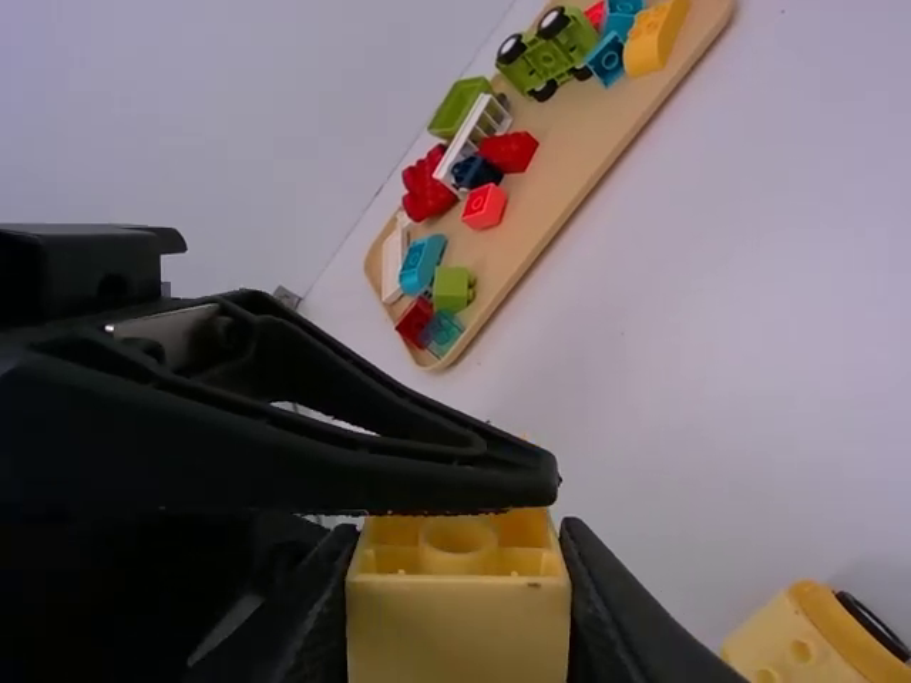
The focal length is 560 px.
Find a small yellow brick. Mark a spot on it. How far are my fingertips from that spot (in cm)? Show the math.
Where the fingertips would meet: pixel (461, 552), depth ~ 9.5 cm
Small yellow brick: pixel (456, 626), depth ~ 7.6 cm
Ahead = object depth - fingertip depth = 7.6 - 9.5 = -1.9 cm
Right of the fingertips ~ -0.1 cm
Down from the fingertips ~ 0.3 cm
Total distance = sqrt(ahead**2 + right**2 + down**2) = sqrt((-1.9)**2 + (-0.1)**2 + 0.3**2) = 1.9 cm
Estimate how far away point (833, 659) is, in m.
0.183
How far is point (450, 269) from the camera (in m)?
0.490
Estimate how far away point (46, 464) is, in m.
0.067
